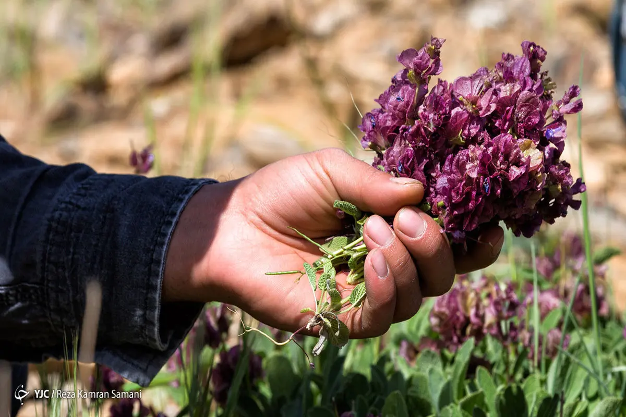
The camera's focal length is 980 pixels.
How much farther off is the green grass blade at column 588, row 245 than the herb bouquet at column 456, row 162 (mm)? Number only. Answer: 88
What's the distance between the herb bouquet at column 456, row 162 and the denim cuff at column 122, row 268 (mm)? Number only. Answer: 181
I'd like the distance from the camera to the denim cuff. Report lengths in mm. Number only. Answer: 505
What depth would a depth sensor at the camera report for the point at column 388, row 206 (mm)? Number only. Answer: 460
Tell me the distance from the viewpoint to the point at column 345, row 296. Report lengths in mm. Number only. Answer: 484
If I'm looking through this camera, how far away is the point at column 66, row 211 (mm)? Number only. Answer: 511
